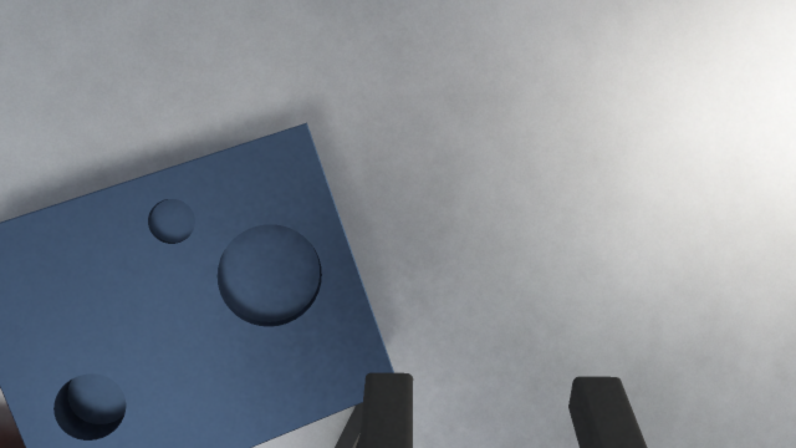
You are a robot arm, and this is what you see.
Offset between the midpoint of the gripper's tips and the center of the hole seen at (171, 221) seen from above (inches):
3 in
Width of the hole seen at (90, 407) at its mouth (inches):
1 in
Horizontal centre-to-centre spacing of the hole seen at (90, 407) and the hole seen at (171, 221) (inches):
3 in
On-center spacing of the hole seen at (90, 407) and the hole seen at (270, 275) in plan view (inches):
3 in
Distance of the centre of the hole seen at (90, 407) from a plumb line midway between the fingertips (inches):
4 in
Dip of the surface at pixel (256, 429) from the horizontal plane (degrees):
0°
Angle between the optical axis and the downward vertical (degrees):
12°
